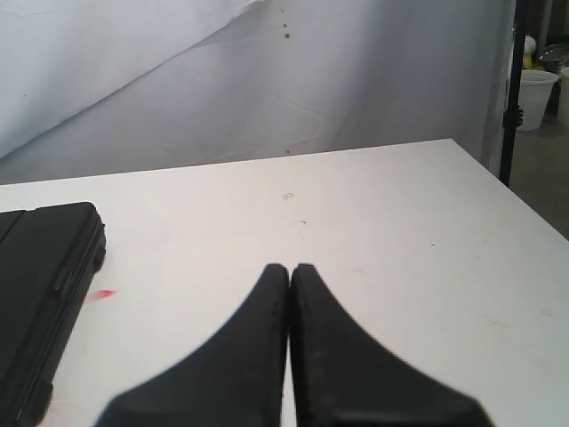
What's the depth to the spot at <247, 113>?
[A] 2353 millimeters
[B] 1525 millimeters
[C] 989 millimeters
C
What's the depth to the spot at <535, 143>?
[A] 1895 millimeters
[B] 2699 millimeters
B
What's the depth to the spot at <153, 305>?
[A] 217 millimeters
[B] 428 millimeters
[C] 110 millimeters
B
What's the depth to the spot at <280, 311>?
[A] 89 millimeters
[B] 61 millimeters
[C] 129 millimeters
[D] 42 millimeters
A
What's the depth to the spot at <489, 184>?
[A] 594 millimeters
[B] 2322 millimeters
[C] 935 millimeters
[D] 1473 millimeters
A
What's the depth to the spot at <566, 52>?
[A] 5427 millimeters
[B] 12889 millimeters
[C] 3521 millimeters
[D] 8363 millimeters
C
